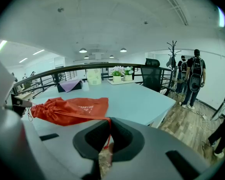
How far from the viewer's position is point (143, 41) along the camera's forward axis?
2898mm

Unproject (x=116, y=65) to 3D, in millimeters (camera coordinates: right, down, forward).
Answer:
(65, -411, 932)

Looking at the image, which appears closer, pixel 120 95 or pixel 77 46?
pixel 120 95

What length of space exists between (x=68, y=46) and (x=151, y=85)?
17.263ft

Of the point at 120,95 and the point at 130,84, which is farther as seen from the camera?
the point at 130,84

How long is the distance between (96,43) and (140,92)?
5259 mm

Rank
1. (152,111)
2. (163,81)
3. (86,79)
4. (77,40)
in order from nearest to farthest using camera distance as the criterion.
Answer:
1. (152,111)
2. (86,79)
3. (163,81)
4. (77,40)

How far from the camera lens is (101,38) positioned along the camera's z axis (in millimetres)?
3356

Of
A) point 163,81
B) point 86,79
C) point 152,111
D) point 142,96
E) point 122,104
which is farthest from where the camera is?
point 163,81

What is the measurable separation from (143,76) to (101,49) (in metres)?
5.42

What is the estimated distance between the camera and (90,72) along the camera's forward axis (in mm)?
607

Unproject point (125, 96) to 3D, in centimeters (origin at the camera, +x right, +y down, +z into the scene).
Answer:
(8.7, 4.6, 39.2)

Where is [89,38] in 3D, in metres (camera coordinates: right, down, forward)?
(-1.562, -3.495, 3.016)

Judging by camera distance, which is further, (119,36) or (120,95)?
(119,36)

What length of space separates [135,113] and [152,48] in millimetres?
4469

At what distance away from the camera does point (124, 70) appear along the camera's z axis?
0.64m

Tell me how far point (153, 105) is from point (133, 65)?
950 mm

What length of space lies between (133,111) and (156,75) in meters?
1.18

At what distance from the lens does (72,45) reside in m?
3.14

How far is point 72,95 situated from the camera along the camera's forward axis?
0.41 m

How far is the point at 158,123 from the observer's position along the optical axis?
36.7 cm

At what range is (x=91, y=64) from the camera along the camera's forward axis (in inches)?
32.34

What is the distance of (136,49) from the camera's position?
3907 mm
